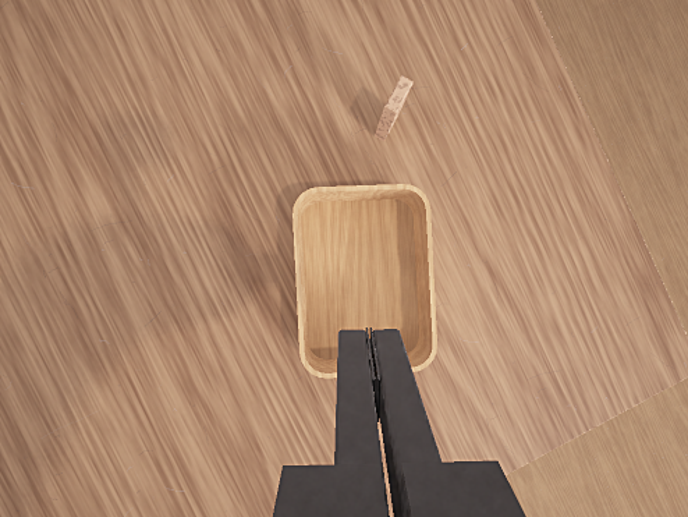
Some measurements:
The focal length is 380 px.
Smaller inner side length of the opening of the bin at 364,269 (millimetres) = 84 mm
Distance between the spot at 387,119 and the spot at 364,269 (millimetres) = 107 mm
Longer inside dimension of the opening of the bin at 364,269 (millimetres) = 118 mm
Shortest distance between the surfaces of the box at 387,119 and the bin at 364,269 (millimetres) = 41 mm
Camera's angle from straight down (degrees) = 3 deg
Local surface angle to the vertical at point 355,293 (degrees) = 90 deg
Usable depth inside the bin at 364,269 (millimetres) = 37 mm
